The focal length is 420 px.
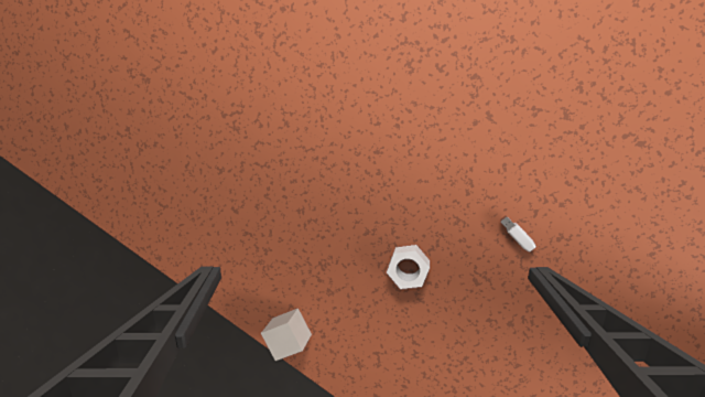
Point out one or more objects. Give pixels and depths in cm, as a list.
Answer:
- block [286,334]: 45.1 cm
- nut [405,277]: 43.9 cm
- plug [518,234]: 40.6 cm

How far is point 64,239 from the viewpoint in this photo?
1.522m

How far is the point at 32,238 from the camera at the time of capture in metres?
1.548

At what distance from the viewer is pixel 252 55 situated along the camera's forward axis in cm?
43.4

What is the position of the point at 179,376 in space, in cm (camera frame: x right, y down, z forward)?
(-64.5, 66.1, 154.5)

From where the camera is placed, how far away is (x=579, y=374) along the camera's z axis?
43.4 cm

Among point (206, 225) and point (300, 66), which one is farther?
point (206, 225)

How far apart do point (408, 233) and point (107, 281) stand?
1469 mm

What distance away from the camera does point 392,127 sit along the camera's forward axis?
42.1cm

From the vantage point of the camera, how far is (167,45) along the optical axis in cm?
44.9

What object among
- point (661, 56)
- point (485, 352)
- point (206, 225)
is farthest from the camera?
point (206, 225)

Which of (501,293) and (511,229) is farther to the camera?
(501,293)

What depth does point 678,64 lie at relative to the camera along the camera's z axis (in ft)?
1.196

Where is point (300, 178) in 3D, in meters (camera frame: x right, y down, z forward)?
(-0.057, -0.022, 0.450)

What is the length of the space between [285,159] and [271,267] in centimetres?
12.7

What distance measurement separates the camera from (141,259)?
4.841 feet

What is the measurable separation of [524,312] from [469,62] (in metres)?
0.260

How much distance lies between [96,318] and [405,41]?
5.434 feet
